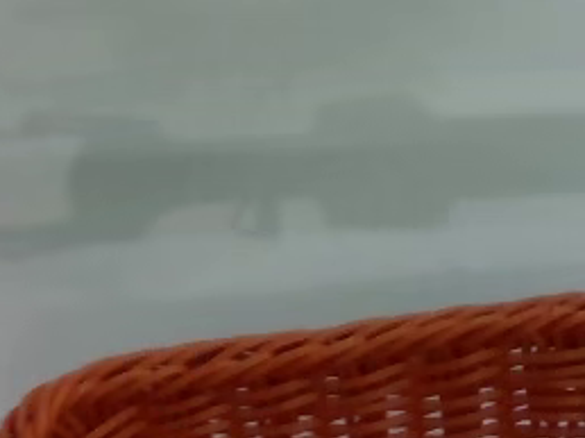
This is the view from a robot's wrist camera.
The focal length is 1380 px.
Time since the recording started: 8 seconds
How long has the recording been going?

8 seconds

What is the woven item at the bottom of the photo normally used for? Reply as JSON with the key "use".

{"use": "holding or carrying things"}

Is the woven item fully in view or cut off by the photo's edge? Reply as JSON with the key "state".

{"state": "cut off"}

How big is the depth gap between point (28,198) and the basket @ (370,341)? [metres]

0.225 meters

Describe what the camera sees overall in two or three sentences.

The rim and upper side of a reddish-orange wicker basket run along the bottom of the photo. Behind it is a pale grey surface with a darker, blurry shadow or reflection stretching across it.

